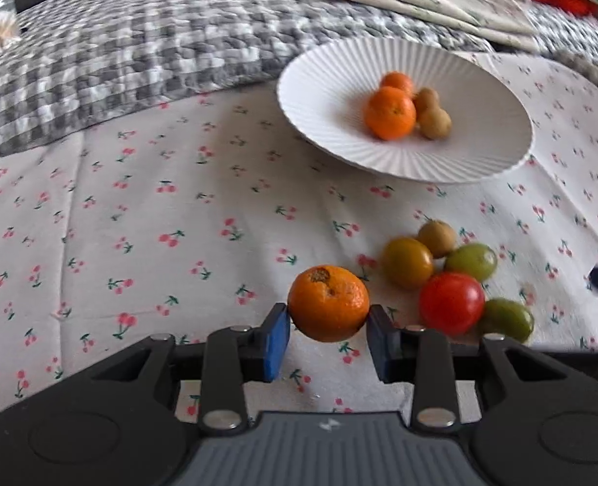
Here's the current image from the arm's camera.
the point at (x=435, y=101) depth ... 28.5 cm
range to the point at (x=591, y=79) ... 33.3 cm
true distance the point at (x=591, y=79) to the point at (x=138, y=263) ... 56.0 cm
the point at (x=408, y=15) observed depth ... 36.8 cm
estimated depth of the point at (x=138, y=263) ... 22.5 cm
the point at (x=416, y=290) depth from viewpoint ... 21.0 cm
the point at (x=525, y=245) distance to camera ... 22.5 cm
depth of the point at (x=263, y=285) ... 21.4 cm
